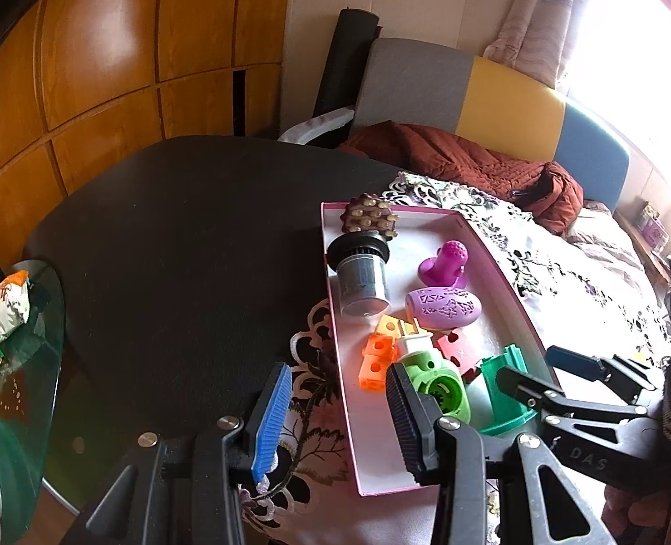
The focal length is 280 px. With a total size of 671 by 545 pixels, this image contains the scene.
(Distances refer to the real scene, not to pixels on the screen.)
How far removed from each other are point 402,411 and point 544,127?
1.101 meters

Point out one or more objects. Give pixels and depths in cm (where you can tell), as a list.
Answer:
- glass side table (31,369)
- teal flanged stand (497,400): 16.8 cm
- rust blanket (481,169): 68.7 cm
- shallow pink-rimmed box (417,212): 34.6 cm
- black round table (185,233): 31.6 cm

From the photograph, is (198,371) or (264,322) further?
(264,322)

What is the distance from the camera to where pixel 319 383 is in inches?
7.76

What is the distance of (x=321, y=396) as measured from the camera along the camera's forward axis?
7.44 inches

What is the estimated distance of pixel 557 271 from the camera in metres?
0.346

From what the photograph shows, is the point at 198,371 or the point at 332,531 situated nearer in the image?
the point at 332,531

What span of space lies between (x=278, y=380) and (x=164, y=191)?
0.439 meters

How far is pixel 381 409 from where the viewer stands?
0.183 metres

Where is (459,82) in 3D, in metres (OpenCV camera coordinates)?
(0.428, -0.683, 0.748)

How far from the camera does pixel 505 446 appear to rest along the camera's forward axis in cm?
6.1

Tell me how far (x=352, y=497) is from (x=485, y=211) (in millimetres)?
454

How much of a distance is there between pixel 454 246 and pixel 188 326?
0.266 meters

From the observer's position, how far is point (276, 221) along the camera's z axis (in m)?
0.344

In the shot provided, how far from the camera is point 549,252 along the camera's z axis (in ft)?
1.245

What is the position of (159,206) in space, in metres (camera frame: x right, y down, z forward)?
(-0.270, -0.107, 0.360)

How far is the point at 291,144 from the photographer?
0.556 meters

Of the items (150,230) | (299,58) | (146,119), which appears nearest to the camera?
(150,230)
